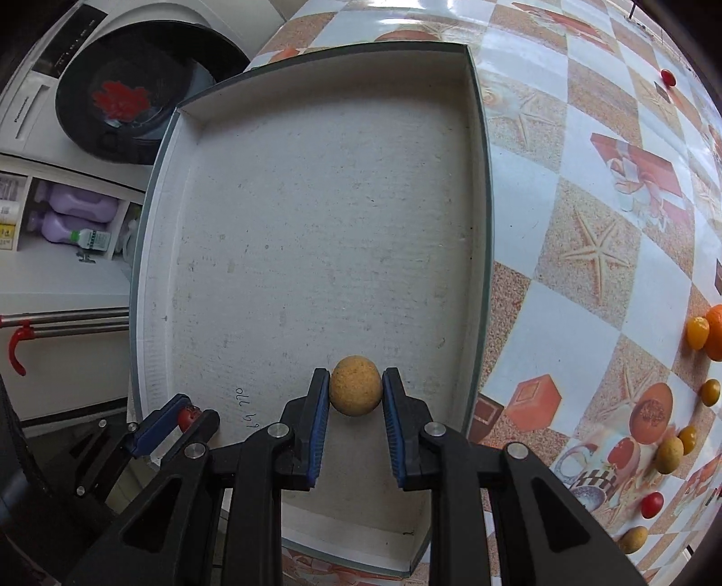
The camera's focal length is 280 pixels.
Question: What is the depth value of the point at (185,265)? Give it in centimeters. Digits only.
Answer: 17.1

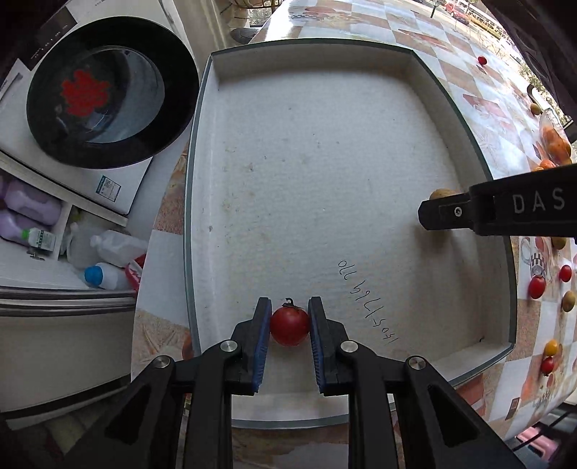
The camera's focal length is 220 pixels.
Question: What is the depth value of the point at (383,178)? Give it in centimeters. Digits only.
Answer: 14.2

